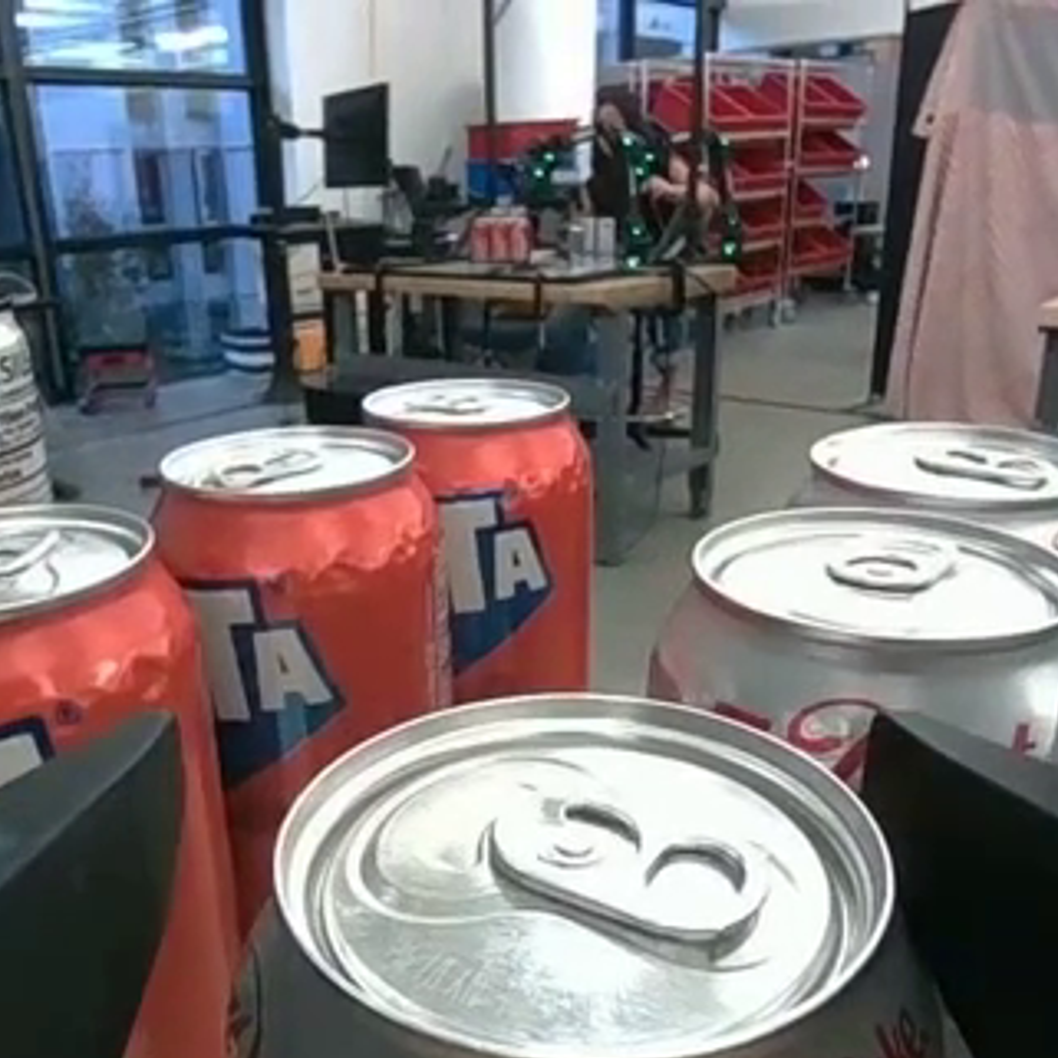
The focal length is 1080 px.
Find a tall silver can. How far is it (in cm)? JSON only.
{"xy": [585, 987], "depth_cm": 8.3}
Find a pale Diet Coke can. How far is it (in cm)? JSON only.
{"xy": [858, 611], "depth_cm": 14.3}
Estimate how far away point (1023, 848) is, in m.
0.082
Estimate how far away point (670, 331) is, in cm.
342.7
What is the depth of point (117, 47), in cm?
450.4
